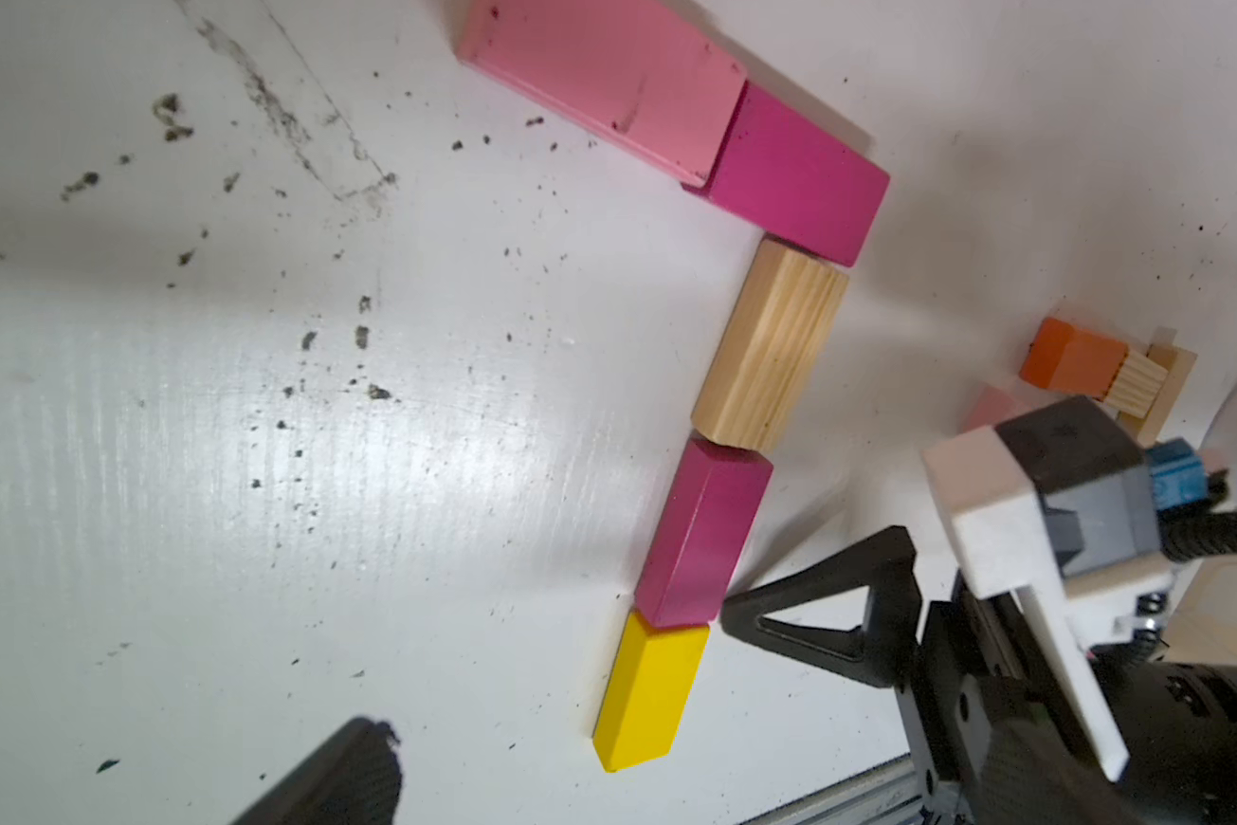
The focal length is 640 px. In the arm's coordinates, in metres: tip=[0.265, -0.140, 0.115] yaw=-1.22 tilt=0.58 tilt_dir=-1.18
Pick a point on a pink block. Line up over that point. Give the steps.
Pink block: pixel (599, 39)
Where the gripper would land: (487, 448)
Offset right in the image ≈ 0.031 m
Offset up in the image ≈ 0.092 m
Image right, in the arm's axes = (cos(yaw), sin(yaw)) = (cos(-1.22), sin(-1.22)) = (0.344, -0.939)
Image up, in the arm's axes = (-sin(yaw), cos(yaw)) = (0.939, 0.344)
Move = offset right × image right + offset up × image up = 0.031 × (0.344, -0.939) + 0.092 × (0.939, 0.344) = (0.097, 0.003) m
Target = tip + move = (0.265, -0.140) + (0.097, 0.003) = (0.362, -0.137) m
Distance to move = √(0.097² + 0.003²) = 0.097 m
Lined up to begin with (within 0.02 m)? 0.097 ≥ 0.02, so no
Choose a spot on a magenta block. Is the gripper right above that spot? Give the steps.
Magenta block: pixel (792, 177)
Where the gripper would land: (487, 448)
Offset right in the image ≈ 0.086 m
Offset up in the image ≈ 0.061 m
Image right, in the arm's axes = (cos(yaw), sin(yaw)) = (cos(-1.22), sin(-1.22)) = (0.344, -0.939)
Image up, in the arm's axes = (-sin(yaw), cos(yaw)) = (0.939, 0.344)
Move = offset right × image right + offset up × image up = 0.086 × (0.344, -0.939) + 0.061 × (0.939, 0.344) = (0.087, -0.060) m
Target = tip + move = (0.265, -0.140) + (0.087, -0.060) = (0.352, -0.200) m
Distance to move = √(0.087² + (-0.060)²) = 0.106 m
Lined up (within 0.02 m)? 0.106 ≥ 0.02, so no
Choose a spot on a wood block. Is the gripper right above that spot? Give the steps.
Wood block: pixel (768, 343)
Where the gripper would land: (487, 448)
Offset right in the image ≈ 0.083 m
Offset up in the image ≈ 0.015 m
Image right, in the arm's axes = (cos(yaw), sin(yaw)) = (cos(-1.22), sin(-1.22)) = (0.344, -0.939)
Image up, in the arm's axes = (-sin(yaw), cos(yaw)) = (0.939, 0.344)
Move = offset right × image right + offset up × image up = 0.083 × (0.344, -0.939) + 0.015 × (0.939, 0.344) = (0.043, -0.073) m
Target = tip + move = (0.265, -0.140) + (0.043, -0.073) = (0.308, -0.213) m
Distance to move = √(0.043² + (-0.073)²) = 0.085 m
Lined up (within 0.02 m)? 0.085 ≥ 0.02, so no
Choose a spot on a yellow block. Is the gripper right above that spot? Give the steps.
Yellow block: pixel (649, 693)
Where the gripper would land: (487, 448)
Offset right in the image ≈ 0.041 m
Offset up in the image ≈ -0.104 m
Image right, in the arm's axes = (cos(yaw), sin(yaw)) = (cos(-1.22), sin(-1.22)) = (0.344, -0.939)
Image up, in the arm's axes = (-sin(yaw), cos(yaw)) = (0.939, 0.344)
Move = offset right × image right + offset up × image up = 0.041 × (0.344, -0.939) + (-0.104) × (0.939, 0.344) = (-0.084, -0.074) m
Target = tip + move = (0.265, -0.140) + (-0.084, -0.074) = (0.181, -0.214) m
Distance to move = √((-0.084)² + (-0.074)²) = 0.112 m
Lined up (within 0.02 m)? 0.112 ≥ 0.02, so no
